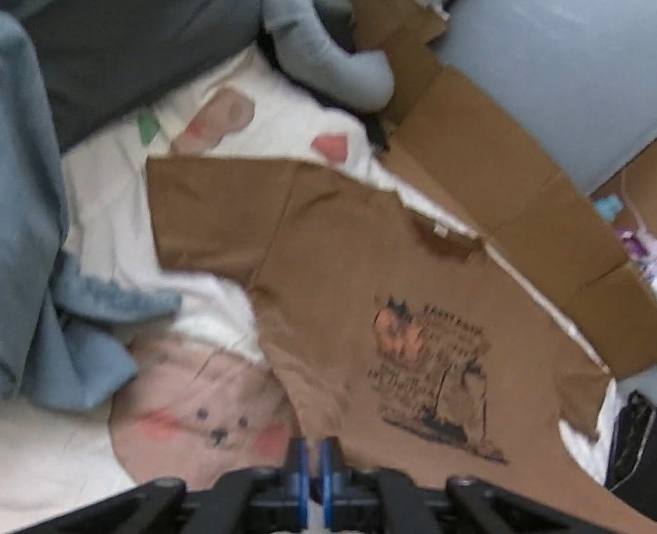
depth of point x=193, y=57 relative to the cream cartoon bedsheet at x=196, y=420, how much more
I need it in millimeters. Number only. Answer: 162
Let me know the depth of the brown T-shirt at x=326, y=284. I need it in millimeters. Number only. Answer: 537
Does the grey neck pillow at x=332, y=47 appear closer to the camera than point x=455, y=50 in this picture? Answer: Yes
